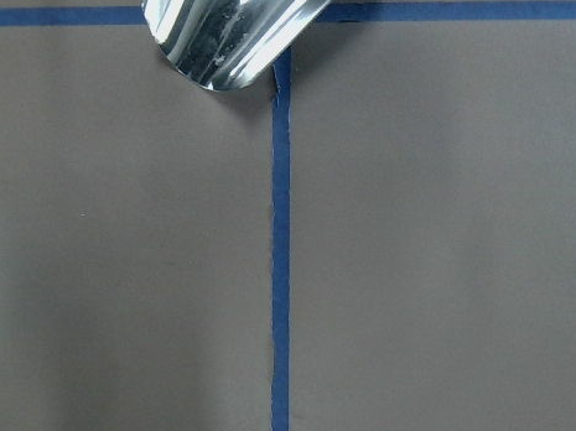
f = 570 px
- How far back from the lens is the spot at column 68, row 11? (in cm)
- Roughly 32.0 cm
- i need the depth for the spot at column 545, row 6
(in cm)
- Roughly 32.6 cm
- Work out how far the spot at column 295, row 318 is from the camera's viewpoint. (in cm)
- Roughly 32.6 cm
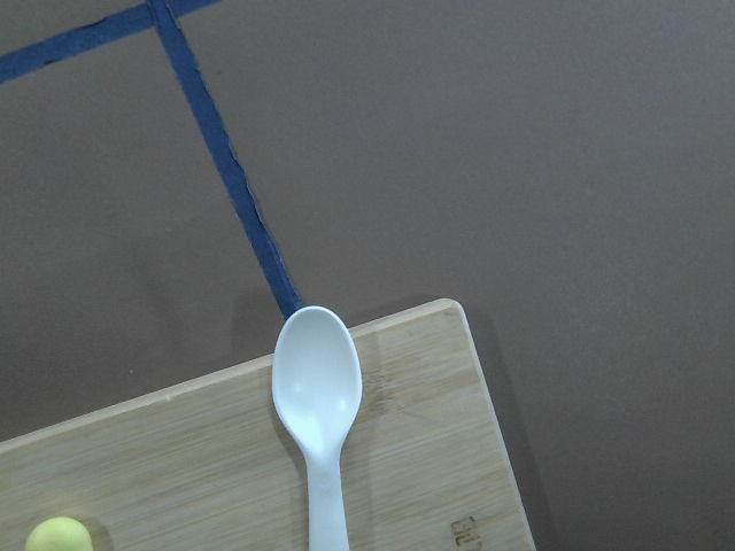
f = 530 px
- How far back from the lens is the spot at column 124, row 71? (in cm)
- Roughly 21.3 cm
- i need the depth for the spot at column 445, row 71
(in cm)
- Roughly 22.7 cm
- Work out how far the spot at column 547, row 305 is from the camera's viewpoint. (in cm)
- Roughly 23.5 cm
